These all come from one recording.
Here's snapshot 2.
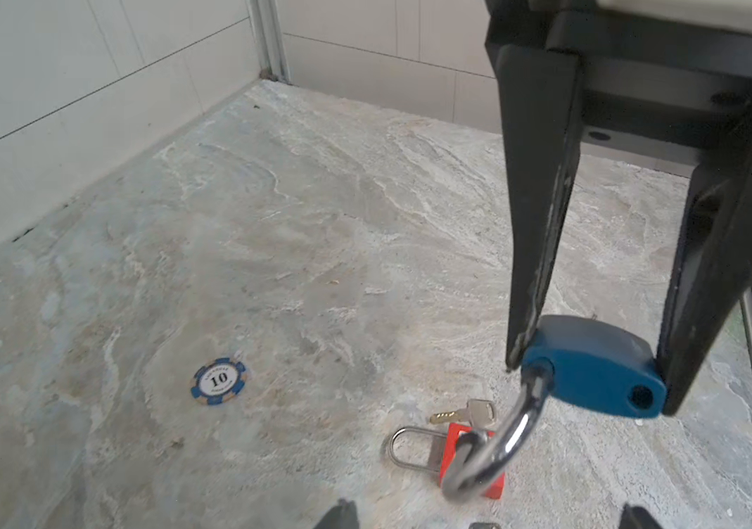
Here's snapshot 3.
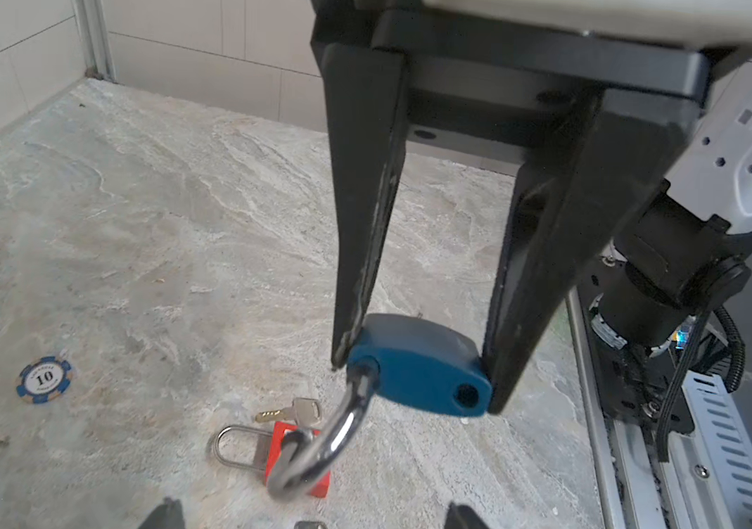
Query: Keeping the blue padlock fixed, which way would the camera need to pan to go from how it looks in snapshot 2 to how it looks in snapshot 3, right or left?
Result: right
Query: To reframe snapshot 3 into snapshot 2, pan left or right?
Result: left
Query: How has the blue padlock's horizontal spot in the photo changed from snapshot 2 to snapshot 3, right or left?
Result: left
